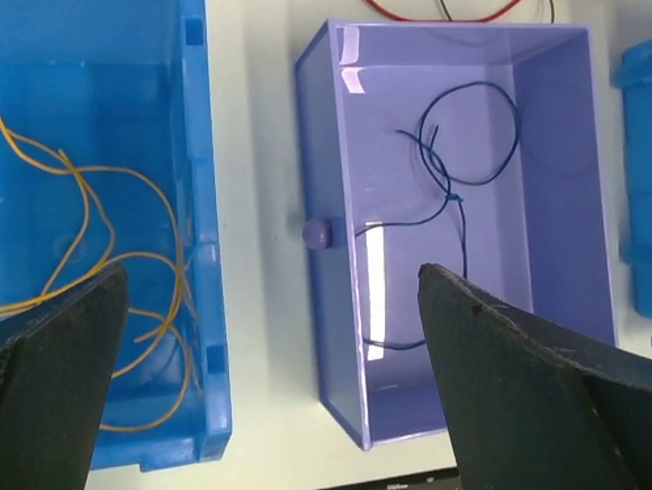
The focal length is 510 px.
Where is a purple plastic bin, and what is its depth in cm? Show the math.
Position in the image: (367, 77)
Edges: (305, 238), (602, 214)
Size in the image = sqrt((602 - 305)^2 + (238 - 214)^2) = 298 px
Physical size ≈ 18.1 cm
Depth = focal length * physical size / size in the image = 510 * 18.1 / 298 = 31.0 cm
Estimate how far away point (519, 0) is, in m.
0.38
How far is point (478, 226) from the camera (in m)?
0.36
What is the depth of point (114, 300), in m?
0.14
